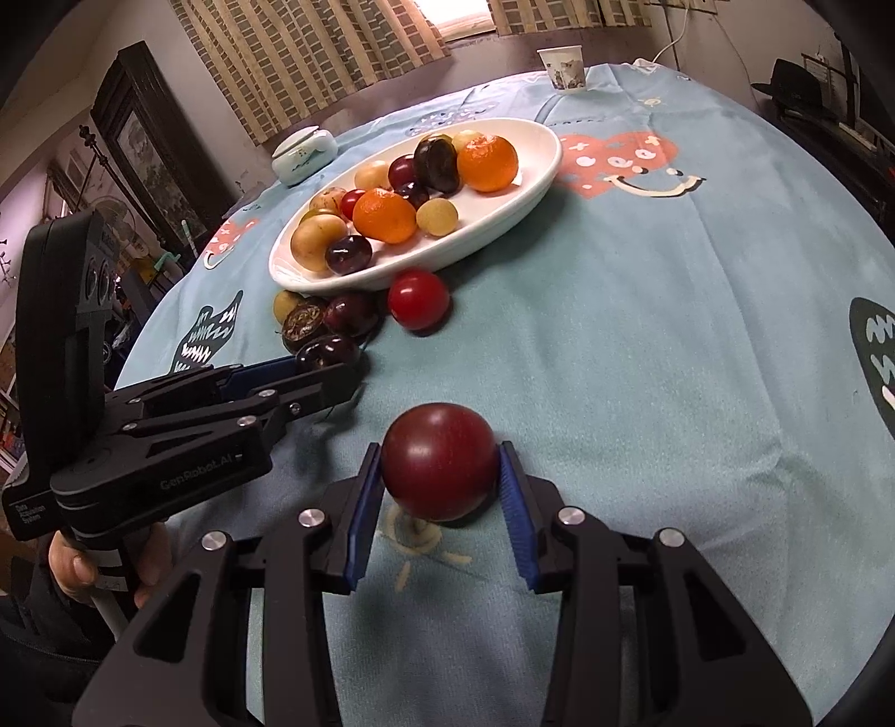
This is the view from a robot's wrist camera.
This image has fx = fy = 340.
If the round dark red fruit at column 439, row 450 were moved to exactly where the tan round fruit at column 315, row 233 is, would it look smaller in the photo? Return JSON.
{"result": "yes"}
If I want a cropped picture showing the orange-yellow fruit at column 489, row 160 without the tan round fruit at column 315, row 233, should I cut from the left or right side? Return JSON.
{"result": "left"}
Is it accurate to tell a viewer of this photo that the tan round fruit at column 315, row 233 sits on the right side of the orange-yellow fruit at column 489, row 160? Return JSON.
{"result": "no"}
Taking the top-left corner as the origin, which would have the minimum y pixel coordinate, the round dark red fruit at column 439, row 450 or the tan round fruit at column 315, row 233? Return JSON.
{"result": "the tan round fruit"}
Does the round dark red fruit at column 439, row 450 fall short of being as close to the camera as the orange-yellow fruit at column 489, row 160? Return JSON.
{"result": "no"}
